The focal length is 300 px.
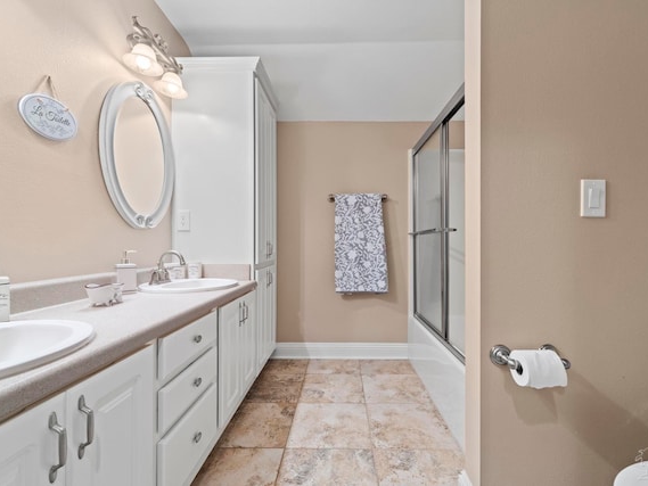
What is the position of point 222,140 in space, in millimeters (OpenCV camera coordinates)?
(-628, -641, 1881)

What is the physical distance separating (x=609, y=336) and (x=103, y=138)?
6.98 feet

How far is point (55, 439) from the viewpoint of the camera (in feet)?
1.93

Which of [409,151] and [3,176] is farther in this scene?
[409,151]

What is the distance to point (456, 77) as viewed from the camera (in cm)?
227

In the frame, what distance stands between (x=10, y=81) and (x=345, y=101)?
202 centimetres

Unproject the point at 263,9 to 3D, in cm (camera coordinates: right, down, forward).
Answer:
(-36, -141, 181)

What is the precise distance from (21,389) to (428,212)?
2.17 m

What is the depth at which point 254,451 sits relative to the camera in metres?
1.43

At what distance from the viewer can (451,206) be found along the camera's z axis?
173 cm

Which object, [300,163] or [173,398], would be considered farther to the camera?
[300,163]

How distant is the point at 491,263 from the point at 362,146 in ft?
6.24

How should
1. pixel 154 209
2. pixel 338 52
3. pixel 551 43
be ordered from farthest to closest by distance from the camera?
1. pixel 338 52
2. pixel 154 209
3. pixel 551 43

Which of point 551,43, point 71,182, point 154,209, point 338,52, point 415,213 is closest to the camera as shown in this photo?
point 551,43

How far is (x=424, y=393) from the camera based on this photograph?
1963mm

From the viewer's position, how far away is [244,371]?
1707 millimetres

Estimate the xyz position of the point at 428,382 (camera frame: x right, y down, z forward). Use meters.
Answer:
(0.69, 0.92, 1.92)

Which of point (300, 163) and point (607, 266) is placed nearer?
point (607, 266)

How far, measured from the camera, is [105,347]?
67cm

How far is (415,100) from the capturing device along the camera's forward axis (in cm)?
244

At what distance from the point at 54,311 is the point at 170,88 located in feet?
4.22

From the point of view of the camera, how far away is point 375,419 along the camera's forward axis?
167 cm

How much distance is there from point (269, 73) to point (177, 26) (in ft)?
2.11
